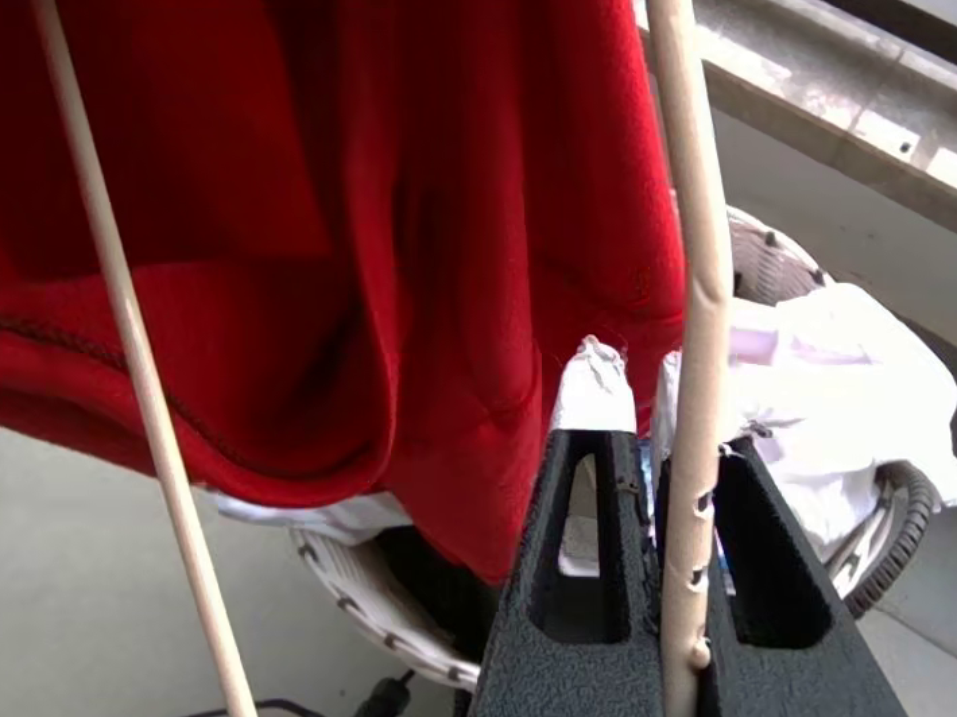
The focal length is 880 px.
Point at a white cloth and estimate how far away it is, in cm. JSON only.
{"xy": [841, 391], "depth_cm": 51.7}
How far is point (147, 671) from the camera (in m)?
0.824
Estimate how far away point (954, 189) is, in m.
0.666
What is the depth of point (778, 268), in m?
0.591
